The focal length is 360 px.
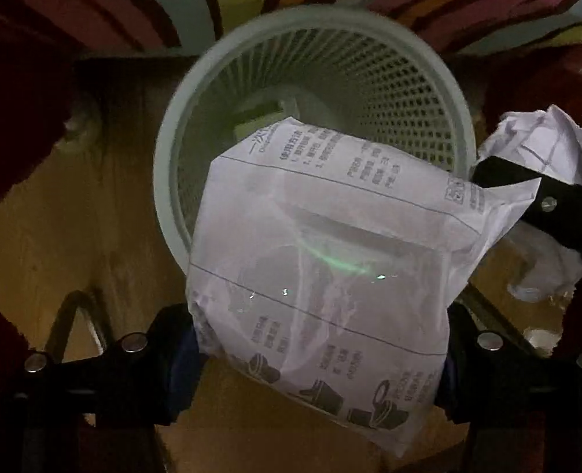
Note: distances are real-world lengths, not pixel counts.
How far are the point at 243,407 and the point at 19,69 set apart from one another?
1.966 feet

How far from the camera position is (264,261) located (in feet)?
0.283

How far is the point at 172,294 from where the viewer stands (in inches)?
19.47

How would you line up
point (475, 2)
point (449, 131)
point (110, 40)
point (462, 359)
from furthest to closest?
point (449, 131), point (110, 40), point (475, 2), point (462, 359)

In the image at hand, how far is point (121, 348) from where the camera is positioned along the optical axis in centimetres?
7.7

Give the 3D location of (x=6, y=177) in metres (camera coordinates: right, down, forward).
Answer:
(-0.215, -0.035, 0.201)

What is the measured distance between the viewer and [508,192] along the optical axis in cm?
8.2

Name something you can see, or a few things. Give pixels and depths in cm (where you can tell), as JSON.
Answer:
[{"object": "white mesh bin", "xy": [404, 85]}, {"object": "printed plastic packet", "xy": [329, 276], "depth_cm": 8.3}]

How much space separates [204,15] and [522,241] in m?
0.226

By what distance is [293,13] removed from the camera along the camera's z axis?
7.85 inches

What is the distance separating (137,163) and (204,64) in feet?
0.884

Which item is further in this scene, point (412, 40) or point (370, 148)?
point (412, 40)

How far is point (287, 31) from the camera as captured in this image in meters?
0.214

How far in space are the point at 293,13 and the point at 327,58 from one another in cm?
10.0

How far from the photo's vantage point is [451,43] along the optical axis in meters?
0.261

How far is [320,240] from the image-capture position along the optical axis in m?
0.085

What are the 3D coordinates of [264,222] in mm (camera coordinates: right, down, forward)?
(-7, -3, 88)

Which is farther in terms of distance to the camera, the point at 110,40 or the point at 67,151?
the point at 67,151
